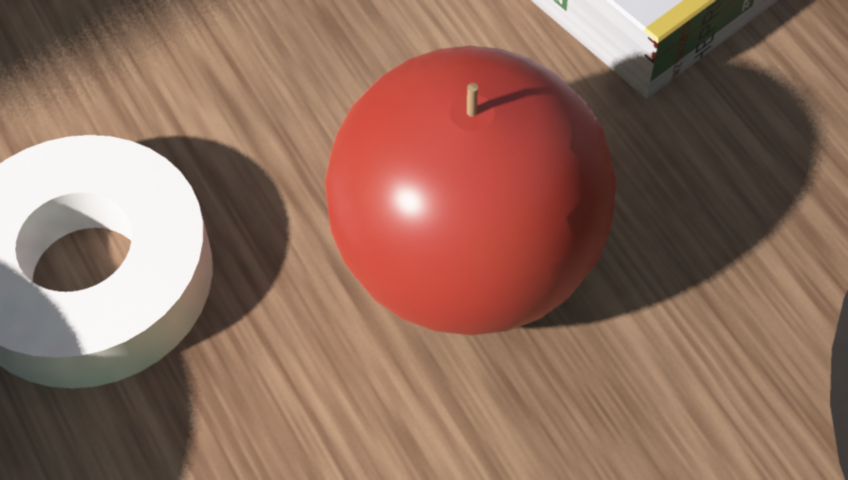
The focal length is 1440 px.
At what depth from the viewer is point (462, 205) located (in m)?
0.345

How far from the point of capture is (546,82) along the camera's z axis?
0.364 metres

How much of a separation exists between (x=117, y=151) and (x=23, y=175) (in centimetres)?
2.7

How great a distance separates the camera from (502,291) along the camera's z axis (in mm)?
355

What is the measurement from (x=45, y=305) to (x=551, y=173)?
0.141 metres

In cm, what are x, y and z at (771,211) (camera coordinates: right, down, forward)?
(10.1, -0.8, 41.9)

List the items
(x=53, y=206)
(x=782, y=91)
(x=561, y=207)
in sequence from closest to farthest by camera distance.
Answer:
(x=561, y=207) → (x=53, y=206) → (x=782, y=91)

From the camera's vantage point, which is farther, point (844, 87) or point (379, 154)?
point (844, 87)

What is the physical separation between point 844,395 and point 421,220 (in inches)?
4.74

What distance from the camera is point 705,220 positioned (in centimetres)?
41.7

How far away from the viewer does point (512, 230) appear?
347 mm

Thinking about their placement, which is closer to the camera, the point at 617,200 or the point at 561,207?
the point at 561,207

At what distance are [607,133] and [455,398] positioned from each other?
99mm

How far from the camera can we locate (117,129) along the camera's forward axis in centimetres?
43.7

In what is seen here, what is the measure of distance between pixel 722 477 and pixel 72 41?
0.788 feet

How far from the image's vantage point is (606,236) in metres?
0.375

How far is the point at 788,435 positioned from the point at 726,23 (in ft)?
0.435

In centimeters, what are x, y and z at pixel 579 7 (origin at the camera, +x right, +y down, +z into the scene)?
(4.7, -7.1, 43.9)

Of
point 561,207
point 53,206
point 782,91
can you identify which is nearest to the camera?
point 561,207

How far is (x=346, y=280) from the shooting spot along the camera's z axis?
1.342 feet

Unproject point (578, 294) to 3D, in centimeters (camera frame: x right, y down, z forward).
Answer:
(4.4, 1.5, 40.6)

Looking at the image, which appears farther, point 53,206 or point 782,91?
point 782,91

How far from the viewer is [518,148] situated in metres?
0.348
